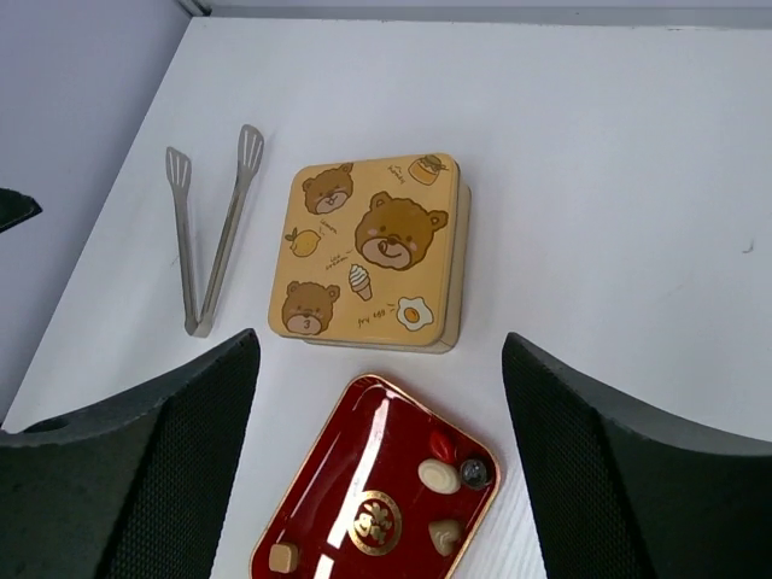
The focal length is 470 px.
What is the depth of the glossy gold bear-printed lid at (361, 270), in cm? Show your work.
Physical size ~ 17.9 cm
Opposite edges: (355, 342), (372, 161)
Size in the image = sqrt((372 - 355)**2 + (342 - 161)**2) = 182 px
Distance = focal length * physical size / size in the image = 470 * 17.9 / 182 = 46.2 cm
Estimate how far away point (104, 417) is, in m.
0.082
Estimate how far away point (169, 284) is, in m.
0.620
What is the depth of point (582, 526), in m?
0.090
